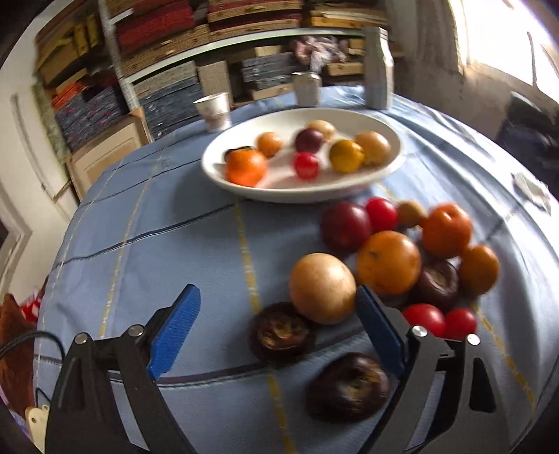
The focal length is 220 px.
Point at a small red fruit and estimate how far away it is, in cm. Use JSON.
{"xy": [305, 164], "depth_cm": 21.0}
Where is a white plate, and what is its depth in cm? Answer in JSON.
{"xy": [280, 182], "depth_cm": 23.2}
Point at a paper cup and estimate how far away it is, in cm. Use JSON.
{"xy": [212, 108], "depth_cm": 39.6}
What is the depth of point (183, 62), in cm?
91.2
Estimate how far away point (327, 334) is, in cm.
12.5
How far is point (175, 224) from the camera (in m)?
0.23
